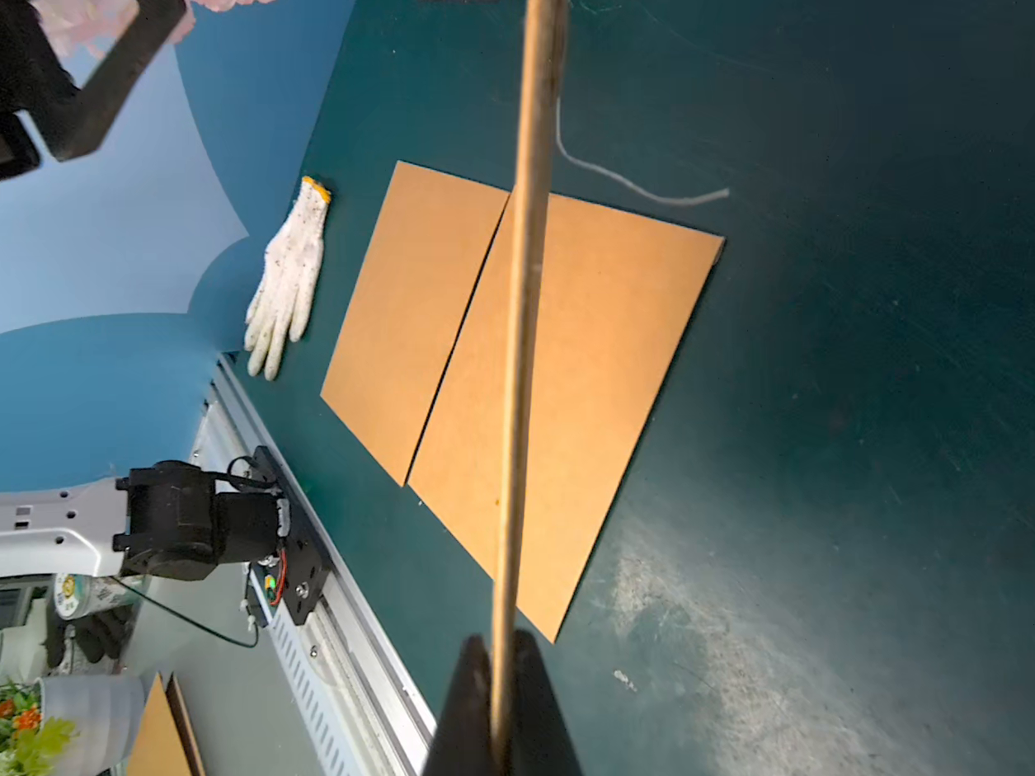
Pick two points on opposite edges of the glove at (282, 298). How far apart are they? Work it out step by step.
Physical span ≈ 22.7 cm
Edges: (259, 372), (318, 184)
Span in pixels = sqrt((318 - 259)^2 + (372 - 184)^2) = 197 px
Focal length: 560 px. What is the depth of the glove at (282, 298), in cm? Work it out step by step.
Distance = focal length * physical span / span in pixels = 560 * 22.7 / 197 = 64.5 cm
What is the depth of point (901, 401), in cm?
23.0
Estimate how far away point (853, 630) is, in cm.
22.8
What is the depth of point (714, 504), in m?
0.276
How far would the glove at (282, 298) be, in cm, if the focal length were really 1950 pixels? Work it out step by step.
Distance = focal length * physical span / span in pixels = 1950 * 22.7 / 197 = 224.7 cm
